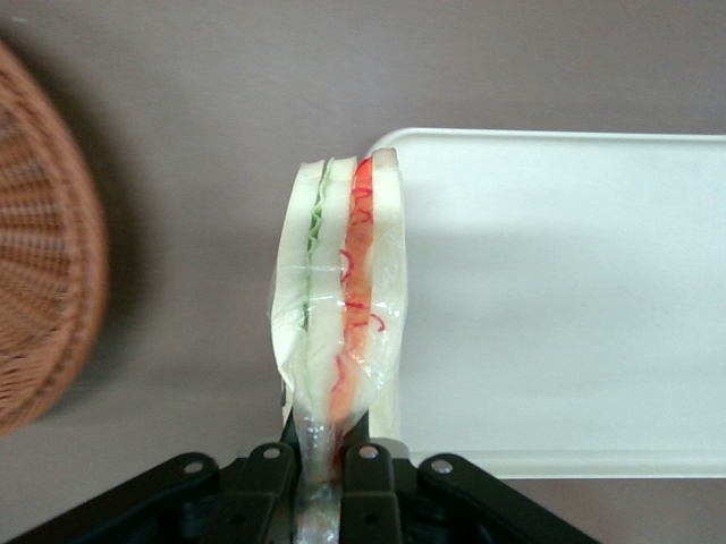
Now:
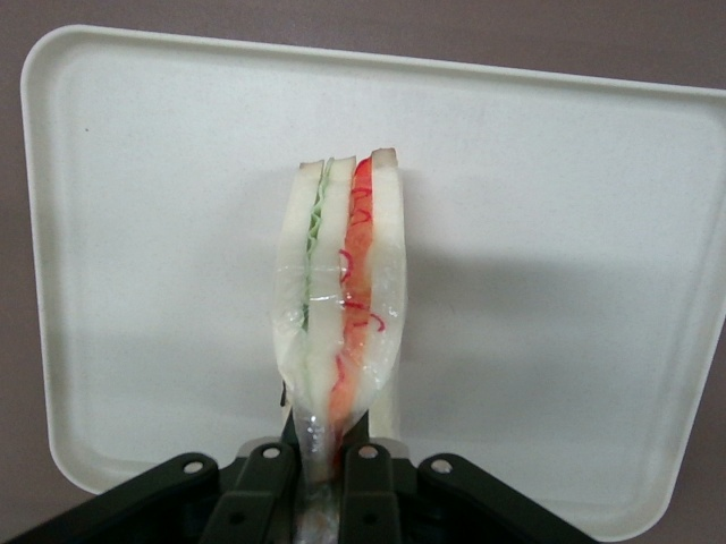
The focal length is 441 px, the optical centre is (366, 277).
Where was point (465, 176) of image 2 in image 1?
[685, 213]
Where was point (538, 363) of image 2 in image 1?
out of view
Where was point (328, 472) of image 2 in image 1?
moved
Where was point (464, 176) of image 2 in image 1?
[684, 213]
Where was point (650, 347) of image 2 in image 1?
out of view
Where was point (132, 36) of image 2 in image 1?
[446, 130]
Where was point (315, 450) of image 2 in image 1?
moved
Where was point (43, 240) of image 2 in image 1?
hidden
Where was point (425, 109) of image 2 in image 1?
[659, 166]
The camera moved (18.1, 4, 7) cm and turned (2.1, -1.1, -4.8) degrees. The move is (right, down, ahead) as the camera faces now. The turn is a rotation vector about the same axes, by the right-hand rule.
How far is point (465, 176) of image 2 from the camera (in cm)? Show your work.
In image 1: (685, 213)
Lens distortion: small
Corrected for the turn = (685, 213) rotated by (-2.1, 1.1, 4.8) degrees = (701, 256)
Parallax in x = 701 - 465 = 236 px
Pixels from centre = 701 - 366 = 335 px
Depth = (focal length × move right - pixels from centre × move ahead) / parallax = (441 × 18.1 - 335 × 7) / 236 = (7982.1 - 2345) / 236 = 5637.1 / 236 = 23.9 cm
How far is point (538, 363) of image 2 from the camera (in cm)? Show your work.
In image 1: out of view, so can't triangulate
Estimated depth ≈ 25.9 cm
